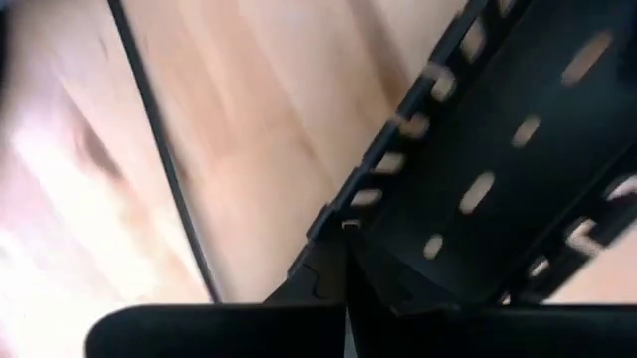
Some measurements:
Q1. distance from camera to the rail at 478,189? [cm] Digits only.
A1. 12.1

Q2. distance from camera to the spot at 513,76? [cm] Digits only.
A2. 10.8

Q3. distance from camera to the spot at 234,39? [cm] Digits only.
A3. 12.1

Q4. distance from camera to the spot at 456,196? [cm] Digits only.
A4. 12.3

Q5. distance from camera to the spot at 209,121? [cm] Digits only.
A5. 13.4

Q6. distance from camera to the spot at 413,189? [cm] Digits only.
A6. 12.6

